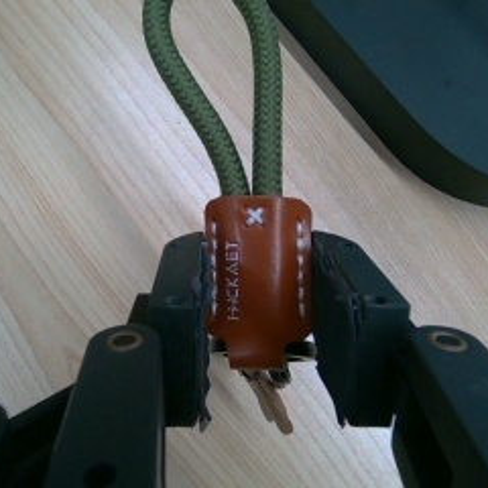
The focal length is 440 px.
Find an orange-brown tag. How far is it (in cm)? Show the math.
Pixel: (259, 226)
Edges: (257, 195), (261, 368)
Apparent size = sqrt((261 - 257)^2 + (368 - 195)^2) = 173 px
Actual size: about 3.6 cm
Depth = focal length * actual size / apparent size = 440 * 3.6 / 173 = 9.2 cm
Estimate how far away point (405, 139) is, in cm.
21.0
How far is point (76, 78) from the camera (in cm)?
22.5
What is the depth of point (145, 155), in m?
0.217
